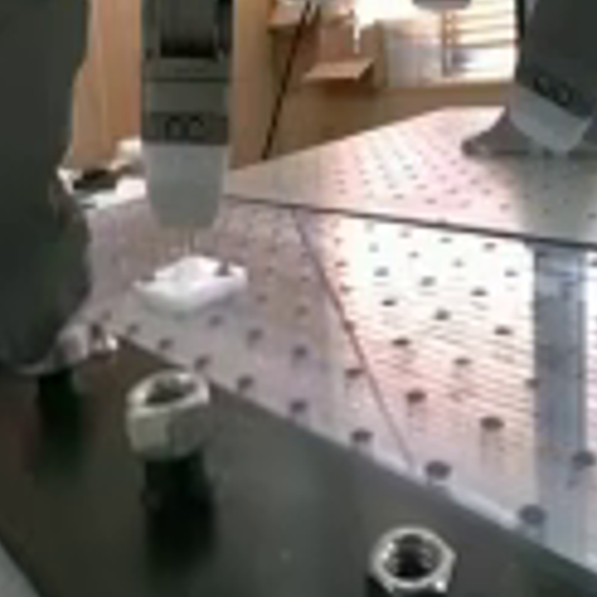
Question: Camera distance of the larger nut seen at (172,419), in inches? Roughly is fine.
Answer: 6 inches

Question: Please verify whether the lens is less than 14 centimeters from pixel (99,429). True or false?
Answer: false

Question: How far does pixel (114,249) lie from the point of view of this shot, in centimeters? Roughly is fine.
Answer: 39 centimeters

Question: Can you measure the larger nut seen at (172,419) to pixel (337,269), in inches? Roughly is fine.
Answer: 7 inches

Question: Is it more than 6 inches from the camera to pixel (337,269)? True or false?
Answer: true

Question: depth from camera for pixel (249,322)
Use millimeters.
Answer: 264 millimeters

